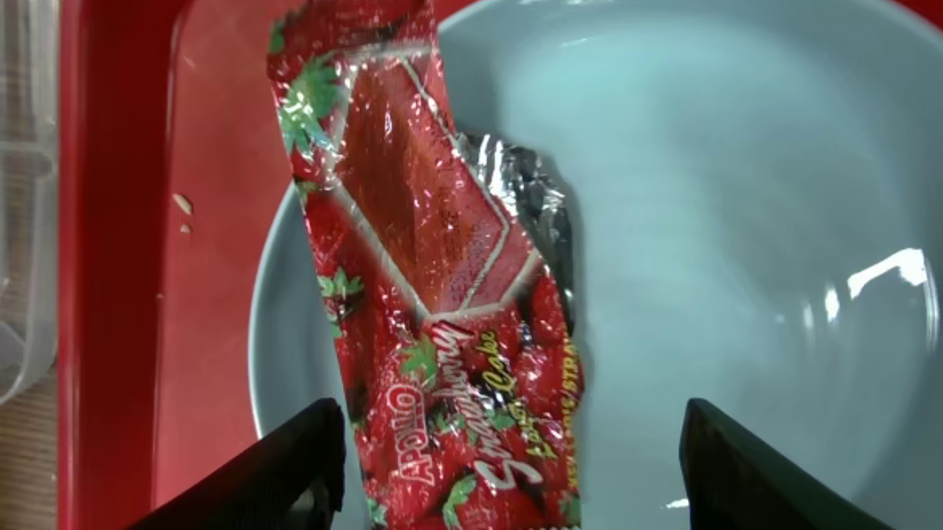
right of the claw: the red strawberry-print wrapper at pixel <436, 202>? Write 1 for yes and 0 for no.
0
up/down in my cam frame to face the red strawberry-print wrapper at pixel <436, 202>
Use a full sentence.
Aiming the end effector at the red strawberry-print wrapper at pixel <436, 202> requires, in the camera image, a move up.
